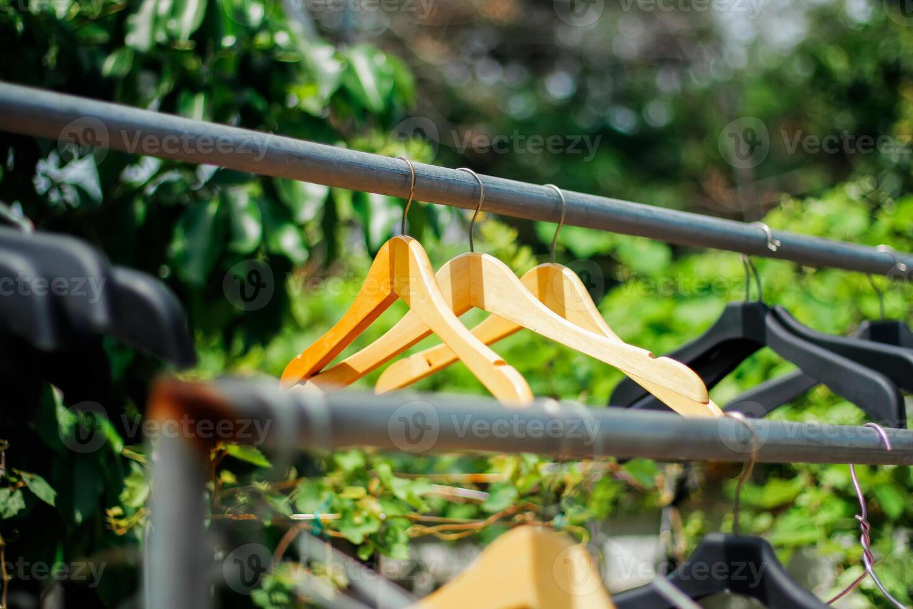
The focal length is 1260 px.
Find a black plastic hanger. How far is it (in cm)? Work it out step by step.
Pixel: (790, 347)
Edges: (623, 380), (897, 388)
Apparent size = √((897 - 623)² + (388 - 380)²) = 274 px
Actual size ≈ 31.4 cm
Depth = focal length · actual size / apparent size = 1260 · 31.4 / 274 = 144.4 cm
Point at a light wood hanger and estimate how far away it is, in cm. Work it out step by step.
Pixel: (522, 312)
Edges: (317, 375), (703, 383)
Apparent size = √((703 - 317)² + (383 - 375)²) = 386 px
Actual size ≈ 37.5 cm
Depth = focal length · actual size / apparent size = 1260 · 37.5 / 386 = 122.4 cm
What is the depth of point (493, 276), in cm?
122.9
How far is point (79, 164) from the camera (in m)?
1.855
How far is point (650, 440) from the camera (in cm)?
92.5
